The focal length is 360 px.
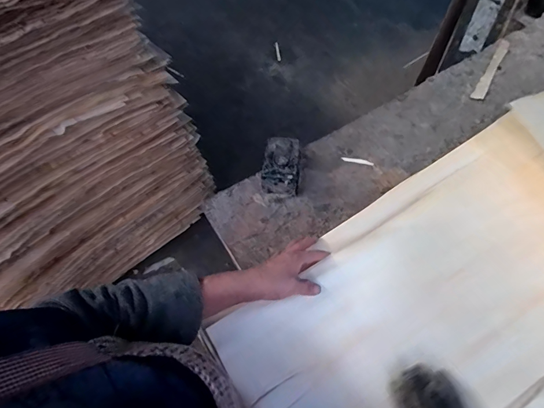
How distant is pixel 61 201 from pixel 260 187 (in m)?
0.649

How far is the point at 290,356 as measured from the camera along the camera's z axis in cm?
48.9

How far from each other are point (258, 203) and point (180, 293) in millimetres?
332

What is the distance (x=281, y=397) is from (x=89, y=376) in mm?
281

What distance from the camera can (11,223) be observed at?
0.967m

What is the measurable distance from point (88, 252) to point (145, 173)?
32.8cm

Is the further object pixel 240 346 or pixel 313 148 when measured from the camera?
pixel 313 148

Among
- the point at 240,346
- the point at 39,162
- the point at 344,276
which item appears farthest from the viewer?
the point at 39,162

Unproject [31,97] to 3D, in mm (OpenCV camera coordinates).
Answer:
(-564, -249, 839)

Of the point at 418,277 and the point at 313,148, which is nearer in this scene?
the point at 418,277

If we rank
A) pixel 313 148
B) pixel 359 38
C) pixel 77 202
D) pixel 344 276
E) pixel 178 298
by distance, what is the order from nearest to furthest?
pixel 178 298 < pixel 344 276 < pixel 313 148 < pixel 77 202 < pixel 359 38

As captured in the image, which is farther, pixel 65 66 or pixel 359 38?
pixel 359 38

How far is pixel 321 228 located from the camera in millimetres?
685

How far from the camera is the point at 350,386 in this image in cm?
47.5

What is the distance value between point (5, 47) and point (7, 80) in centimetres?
6.9

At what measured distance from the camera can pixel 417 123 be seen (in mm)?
799

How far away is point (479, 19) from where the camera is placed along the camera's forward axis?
3.586ft

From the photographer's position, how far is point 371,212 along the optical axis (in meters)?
0.615

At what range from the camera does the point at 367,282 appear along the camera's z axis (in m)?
0.539

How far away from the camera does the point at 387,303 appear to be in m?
0.526

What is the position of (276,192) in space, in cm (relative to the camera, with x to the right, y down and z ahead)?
(1.0, -2.4, 72.4)

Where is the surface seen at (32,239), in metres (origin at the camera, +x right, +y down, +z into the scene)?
(-0.693, 0.103, 1.035)

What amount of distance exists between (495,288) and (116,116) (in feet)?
3.200
